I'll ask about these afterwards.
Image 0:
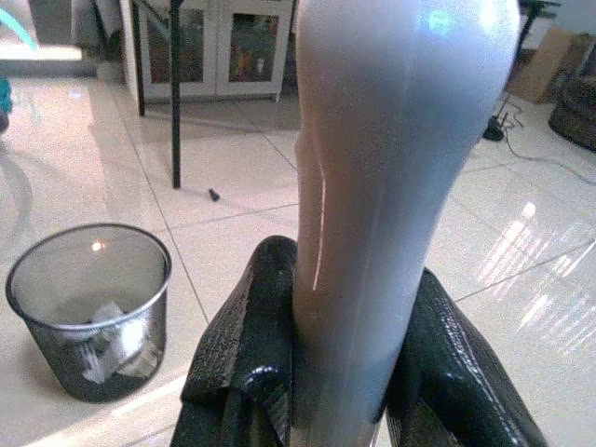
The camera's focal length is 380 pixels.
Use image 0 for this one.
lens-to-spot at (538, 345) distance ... 38 in
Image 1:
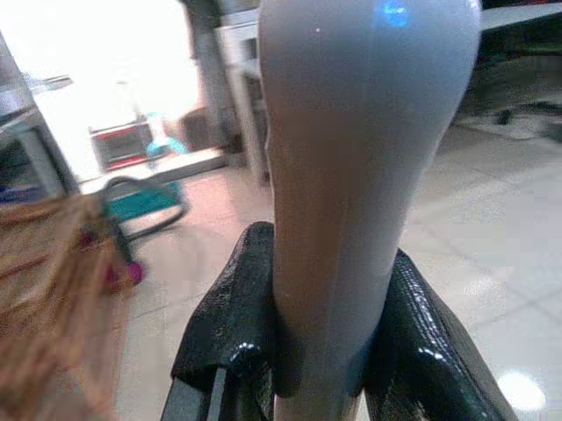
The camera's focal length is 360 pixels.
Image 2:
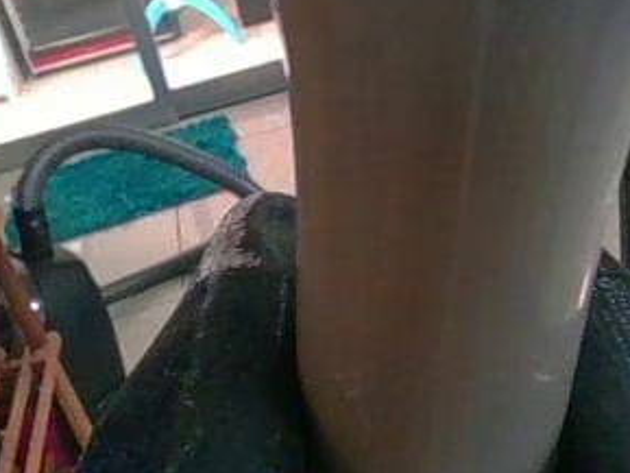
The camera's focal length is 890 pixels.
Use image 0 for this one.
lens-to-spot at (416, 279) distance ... 2 in
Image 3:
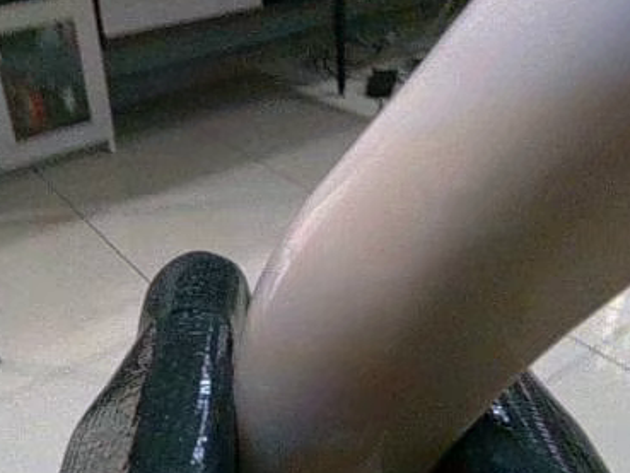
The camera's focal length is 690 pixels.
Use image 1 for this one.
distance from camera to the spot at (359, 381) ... 3 in
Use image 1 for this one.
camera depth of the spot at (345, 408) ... 3 in
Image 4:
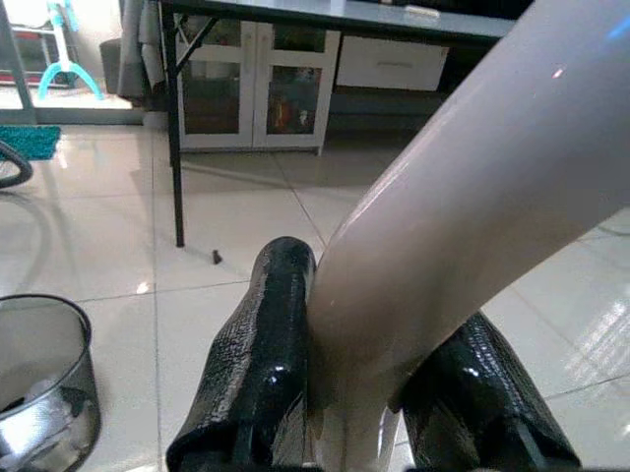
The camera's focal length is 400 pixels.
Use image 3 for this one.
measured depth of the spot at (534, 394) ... 3 in
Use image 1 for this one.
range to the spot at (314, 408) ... 3 in
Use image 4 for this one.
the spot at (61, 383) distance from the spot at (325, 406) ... 25 in
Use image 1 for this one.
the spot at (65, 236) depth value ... 36 in
